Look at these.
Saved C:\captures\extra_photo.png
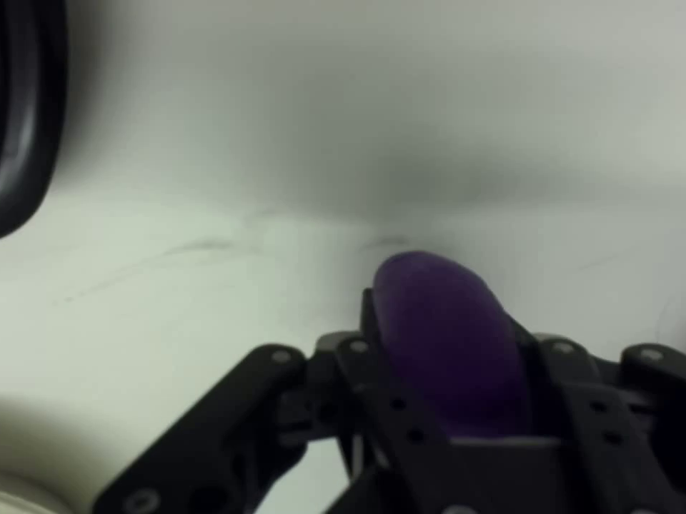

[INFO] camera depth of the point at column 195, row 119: 17.9 centimeters
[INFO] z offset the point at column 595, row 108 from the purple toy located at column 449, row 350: 6.4 centimeters
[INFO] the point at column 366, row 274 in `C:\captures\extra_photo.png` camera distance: 21.3 centimeters
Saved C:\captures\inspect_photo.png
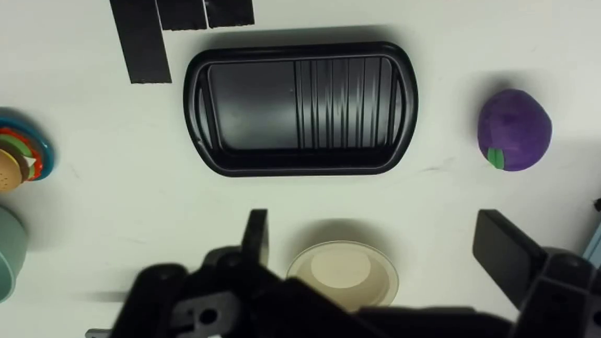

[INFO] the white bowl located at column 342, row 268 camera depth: 57.3 centimeters
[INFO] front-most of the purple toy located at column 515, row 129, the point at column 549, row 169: The purple toy located at column 515, row 129
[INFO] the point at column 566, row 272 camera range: 11.0 centimeters
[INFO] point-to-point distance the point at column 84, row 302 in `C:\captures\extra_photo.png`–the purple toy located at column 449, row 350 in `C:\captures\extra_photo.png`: 15.2 centimeters
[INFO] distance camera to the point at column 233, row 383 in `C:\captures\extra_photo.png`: 11.1 centimeters
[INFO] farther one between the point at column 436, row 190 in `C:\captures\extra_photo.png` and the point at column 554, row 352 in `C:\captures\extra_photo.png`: The point at column 436, row 190 in `C:\captures\extra_photo.png`
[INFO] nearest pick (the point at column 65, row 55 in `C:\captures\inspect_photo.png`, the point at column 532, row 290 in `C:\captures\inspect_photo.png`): The point at column 532, row 290 in `C:\captures\inspect_photo.png`
